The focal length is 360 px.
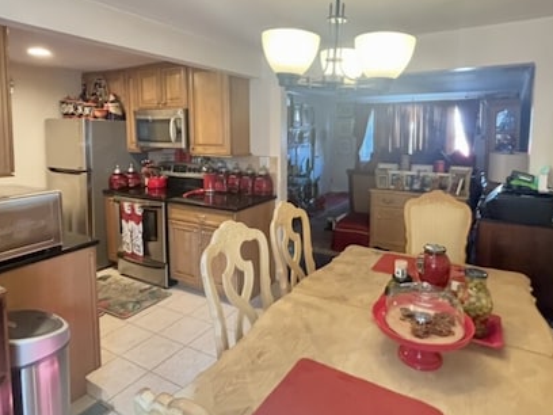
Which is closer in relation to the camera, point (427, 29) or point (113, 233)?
point (427, 29)

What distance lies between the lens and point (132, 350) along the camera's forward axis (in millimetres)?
2731

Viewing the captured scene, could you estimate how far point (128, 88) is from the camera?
3942 millimetres

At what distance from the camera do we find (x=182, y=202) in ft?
11.1

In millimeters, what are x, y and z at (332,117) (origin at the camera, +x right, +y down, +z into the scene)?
(1177, -1898, 7322)

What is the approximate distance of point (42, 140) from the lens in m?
4.02

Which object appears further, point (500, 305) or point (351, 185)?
point (351, 185)

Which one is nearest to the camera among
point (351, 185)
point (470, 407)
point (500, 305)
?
point (470, 407)

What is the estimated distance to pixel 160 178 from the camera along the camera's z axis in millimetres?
3891

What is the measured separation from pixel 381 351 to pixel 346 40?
2470 millimetres

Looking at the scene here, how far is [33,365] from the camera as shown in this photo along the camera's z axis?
65.1 inches

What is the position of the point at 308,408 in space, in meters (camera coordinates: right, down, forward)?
(0.09, 0.55, 1.09)

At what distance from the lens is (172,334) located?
293 centimetres

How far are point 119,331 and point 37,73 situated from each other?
289 centimetres

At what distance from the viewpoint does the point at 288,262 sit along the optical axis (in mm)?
2096

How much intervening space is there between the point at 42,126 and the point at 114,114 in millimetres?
757

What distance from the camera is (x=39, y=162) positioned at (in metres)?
4.04

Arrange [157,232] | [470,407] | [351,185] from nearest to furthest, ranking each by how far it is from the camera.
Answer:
[470,407], [157,232], [351,185]

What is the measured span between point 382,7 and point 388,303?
1.73 metres

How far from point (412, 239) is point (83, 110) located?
144 inches

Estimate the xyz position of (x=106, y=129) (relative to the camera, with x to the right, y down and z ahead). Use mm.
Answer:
(-1782, -844, 3841)

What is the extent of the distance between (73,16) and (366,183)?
355 centimetres

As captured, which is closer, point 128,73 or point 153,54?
point 153,54
